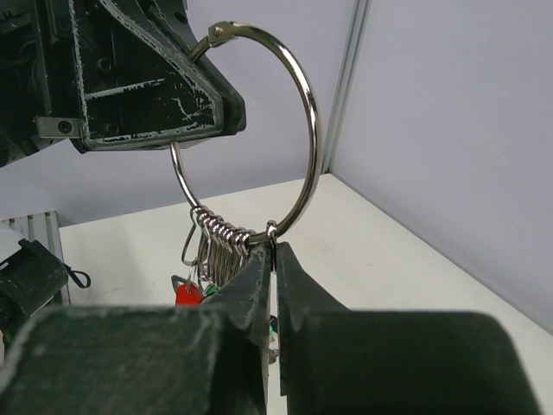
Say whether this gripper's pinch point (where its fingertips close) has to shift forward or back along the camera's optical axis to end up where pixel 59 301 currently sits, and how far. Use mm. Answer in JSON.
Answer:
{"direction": "forward", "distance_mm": 366}

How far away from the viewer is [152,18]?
15.9cm

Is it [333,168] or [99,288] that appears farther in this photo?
[333,168]

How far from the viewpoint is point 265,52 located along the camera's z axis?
760mm

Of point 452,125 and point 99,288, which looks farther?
point 452,125

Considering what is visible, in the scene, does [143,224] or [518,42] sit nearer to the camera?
[518,42]

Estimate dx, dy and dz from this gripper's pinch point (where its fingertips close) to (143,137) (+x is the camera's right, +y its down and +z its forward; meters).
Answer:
(-0.061, -0.051, 0.006)

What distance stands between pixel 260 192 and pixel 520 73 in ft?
1.908

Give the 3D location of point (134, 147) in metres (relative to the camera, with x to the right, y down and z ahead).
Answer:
(-0.070, -0.030, 0.163)

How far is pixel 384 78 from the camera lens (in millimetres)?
806

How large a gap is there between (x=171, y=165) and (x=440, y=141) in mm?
606

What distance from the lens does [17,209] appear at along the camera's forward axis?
668 mm

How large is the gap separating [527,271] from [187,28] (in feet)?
2.373

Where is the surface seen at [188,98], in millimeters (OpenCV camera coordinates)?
(-36, -45, 136)

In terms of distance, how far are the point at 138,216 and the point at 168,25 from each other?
0.626m

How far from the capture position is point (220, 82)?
0.133 m

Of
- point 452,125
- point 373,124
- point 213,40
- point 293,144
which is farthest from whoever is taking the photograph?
point 293,144

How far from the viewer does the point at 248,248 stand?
0.461 ft

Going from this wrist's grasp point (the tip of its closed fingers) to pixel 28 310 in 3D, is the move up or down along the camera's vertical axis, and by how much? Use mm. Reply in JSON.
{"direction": "down", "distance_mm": 99}

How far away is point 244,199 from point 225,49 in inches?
13.33

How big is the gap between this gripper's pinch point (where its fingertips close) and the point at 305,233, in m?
0.602

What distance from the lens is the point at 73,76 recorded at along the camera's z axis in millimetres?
172

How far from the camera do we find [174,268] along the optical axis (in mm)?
610

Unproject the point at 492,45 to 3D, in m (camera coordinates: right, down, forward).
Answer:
(0.386, -0.295, 0.597)

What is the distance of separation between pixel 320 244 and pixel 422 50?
0.467 metres

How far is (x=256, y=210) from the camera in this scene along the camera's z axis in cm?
79.9

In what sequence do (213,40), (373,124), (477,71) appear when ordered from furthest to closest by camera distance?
(373,124)
(477,71)
(213,40)
